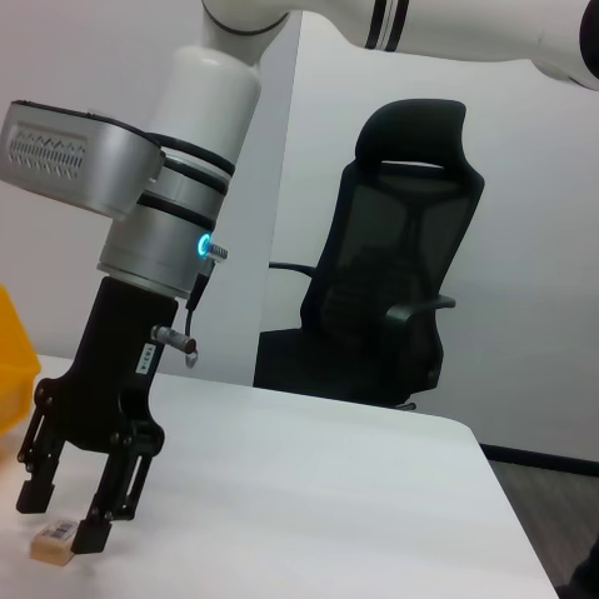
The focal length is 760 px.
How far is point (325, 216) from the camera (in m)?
2.628
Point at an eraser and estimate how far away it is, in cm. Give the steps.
Pixel: (54, 544)
Edges: (49, 563), (56, 521)
Apparent size = √((56 - 49)² + (563 - 521)²) = 43 px
Real size ≈ 2.4 cm
Depth = focal length · real size / apparent size = 760 · 2.4 / 43 = 42.4 cm
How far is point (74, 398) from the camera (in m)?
0.417
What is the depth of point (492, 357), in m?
2.681
